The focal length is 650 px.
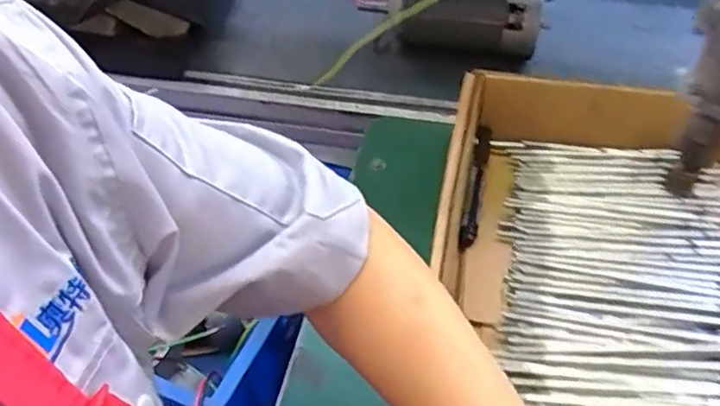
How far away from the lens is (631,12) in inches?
35.06

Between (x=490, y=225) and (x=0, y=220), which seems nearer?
(x=0, y=220)

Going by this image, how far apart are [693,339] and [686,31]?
510mm

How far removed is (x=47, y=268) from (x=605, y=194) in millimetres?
483

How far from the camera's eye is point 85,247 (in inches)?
10.68

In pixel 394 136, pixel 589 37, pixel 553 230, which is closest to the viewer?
pixel 553 230

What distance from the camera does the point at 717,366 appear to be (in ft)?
1.544

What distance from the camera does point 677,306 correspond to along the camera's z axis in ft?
1.671

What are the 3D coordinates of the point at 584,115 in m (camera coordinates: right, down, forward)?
(0.219, -0.086, 0.635)

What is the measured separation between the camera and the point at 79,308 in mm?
262

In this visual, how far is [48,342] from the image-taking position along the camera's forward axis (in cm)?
25.3

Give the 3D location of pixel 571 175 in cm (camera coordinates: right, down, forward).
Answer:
(20.0, -2.6, 61.4)

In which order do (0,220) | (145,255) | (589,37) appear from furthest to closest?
(589,37) → (145,255) → (0,220)

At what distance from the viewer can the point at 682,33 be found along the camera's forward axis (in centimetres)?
84.3

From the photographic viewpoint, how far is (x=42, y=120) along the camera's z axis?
254 millimetres

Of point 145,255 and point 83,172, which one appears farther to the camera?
point 145,255

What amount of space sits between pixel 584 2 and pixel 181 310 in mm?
812

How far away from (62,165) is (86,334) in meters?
0.070

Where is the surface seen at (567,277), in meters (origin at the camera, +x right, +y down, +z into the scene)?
(0.171, 0.062, 0.537)

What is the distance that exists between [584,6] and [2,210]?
87.2cm

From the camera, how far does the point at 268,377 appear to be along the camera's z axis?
699 mm

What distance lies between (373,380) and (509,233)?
26.4 cm

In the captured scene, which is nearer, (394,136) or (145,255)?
(145,255)
